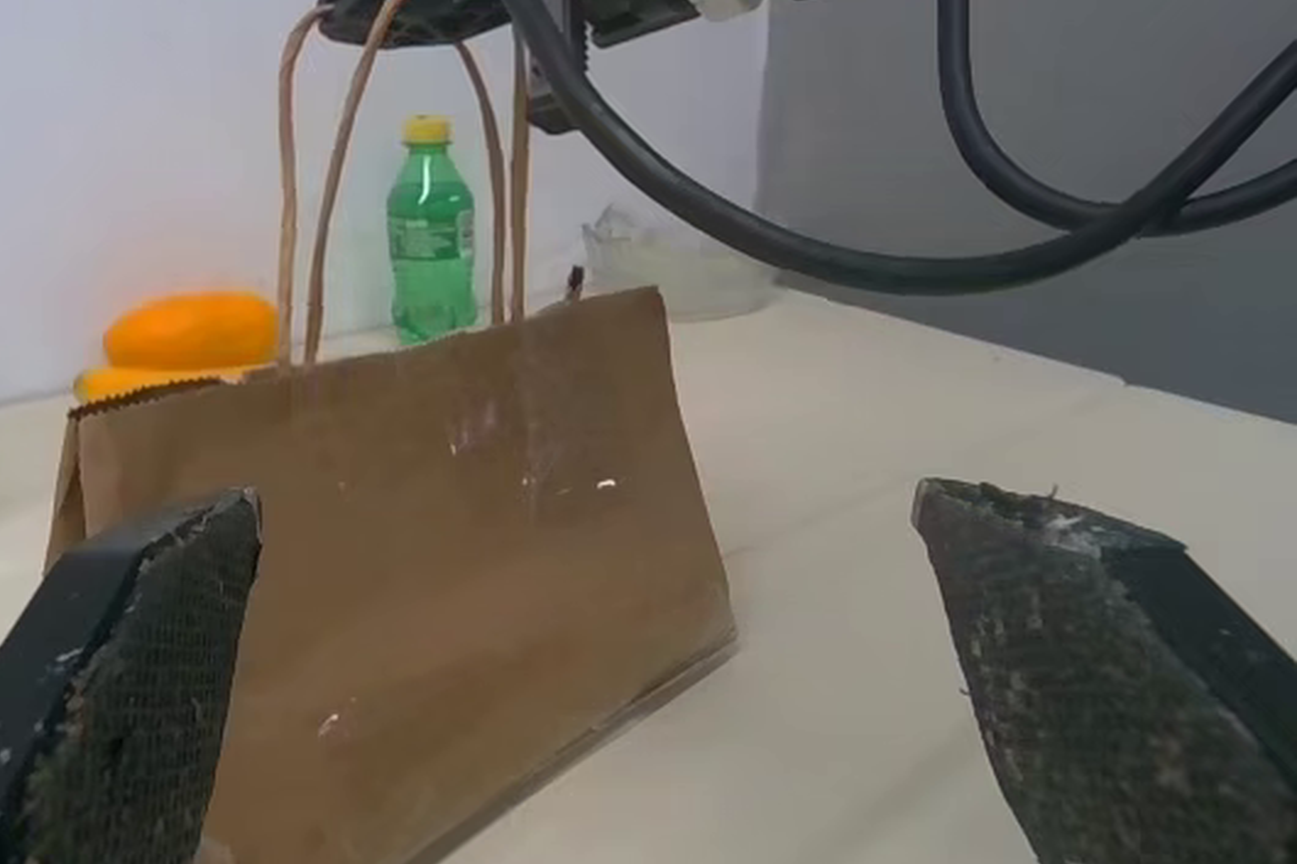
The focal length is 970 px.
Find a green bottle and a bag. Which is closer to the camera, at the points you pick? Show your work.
Green bottle: at (429, 201), depth ≈ 66.5 cm
Bag: at (495, 581), depth ≈ 28.7 cm
Compare the depths: 28.7 < 66.5
Closer: bag
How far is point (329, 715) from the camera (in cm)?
24.7
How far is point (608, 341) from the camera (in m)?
0.319
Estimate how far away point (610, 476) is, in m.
0.319
